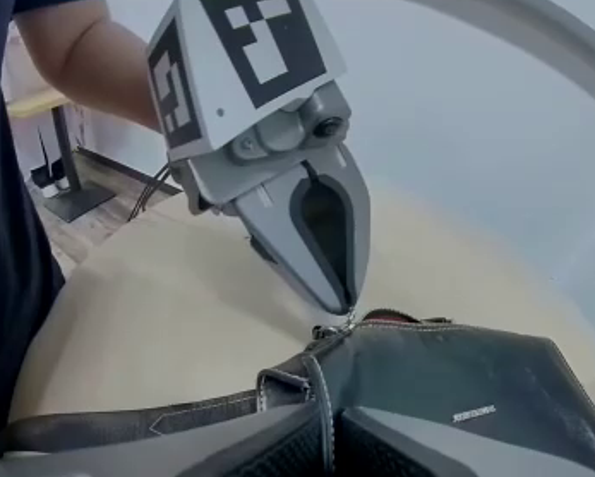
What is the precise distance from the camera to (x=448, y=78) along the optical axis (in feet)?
2.54

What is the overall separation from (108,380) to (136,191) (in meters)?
1.57

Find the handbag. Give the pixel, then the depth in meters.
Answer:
[470,376], 0.125 meters

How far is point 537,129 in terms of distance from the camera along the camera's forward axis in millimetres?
688

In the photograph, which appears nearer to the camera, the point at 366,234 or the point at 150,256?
the point at 366,234

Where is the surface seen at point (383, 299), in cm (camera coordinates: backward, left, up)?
(-31.8, -11.1, -7.8)

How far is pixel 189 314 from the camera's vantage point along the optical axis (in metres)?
0.25

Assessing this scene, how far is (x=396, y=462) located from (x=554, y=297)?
67.5cm

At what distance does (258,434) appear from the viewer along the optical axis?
7.0 cm

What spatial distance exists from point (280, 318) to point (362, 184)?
0.537ft

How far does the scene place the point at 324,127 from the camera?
0.14 metres

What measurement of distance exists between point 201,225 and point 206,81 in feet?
0.98

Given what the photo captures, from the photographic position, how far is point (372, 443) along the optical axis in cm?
6.7

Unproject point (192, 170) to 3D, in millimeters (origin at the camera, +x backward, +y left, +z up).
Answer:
(-132, 54, 35)

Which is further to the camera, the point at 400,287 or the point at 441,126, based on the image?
the point at 441,126

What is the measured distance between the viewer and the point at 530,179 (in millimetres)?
769

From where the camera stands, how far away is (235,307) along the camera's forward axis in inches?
10.60

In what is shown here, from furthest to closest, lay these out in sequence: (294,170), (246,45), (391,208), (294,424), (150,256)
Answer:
1. (391,208)
2. (150,256)
3. (294,170)
4. (246,45)
5. (294,424)
